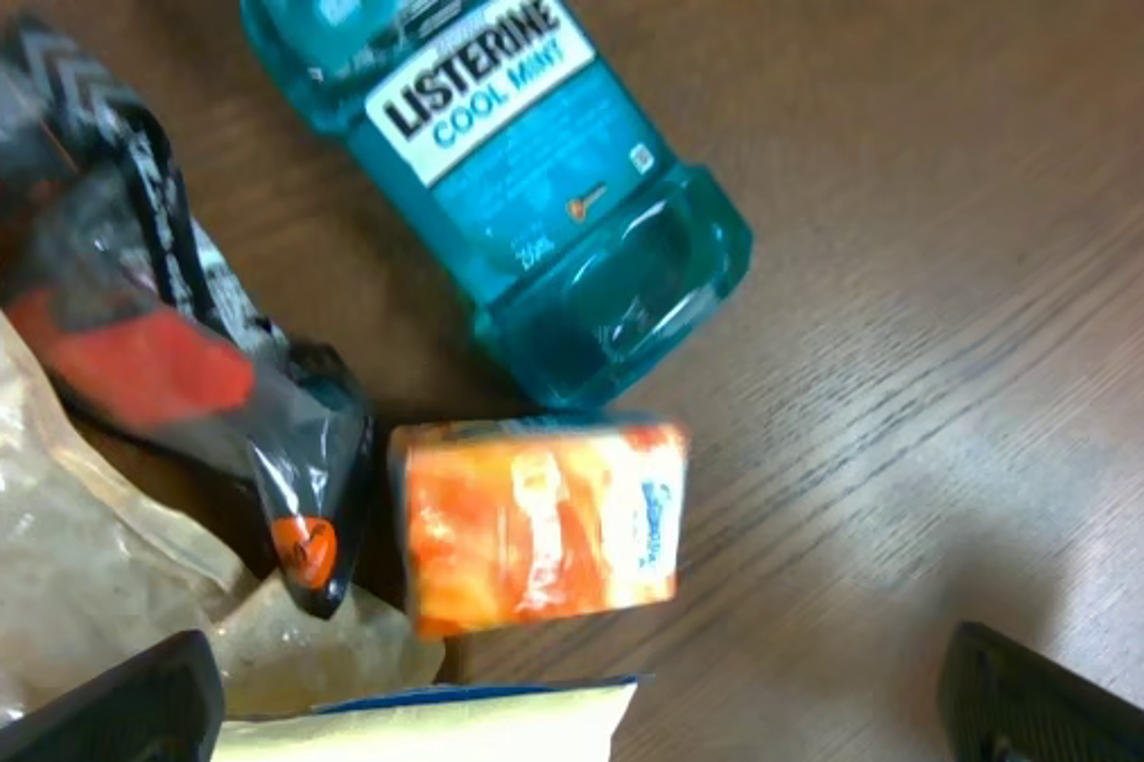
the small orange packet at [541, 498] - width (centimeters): 5.3
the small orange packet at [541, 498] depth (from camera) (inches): 7.6
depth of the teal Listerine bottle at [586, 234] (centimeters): 18.5
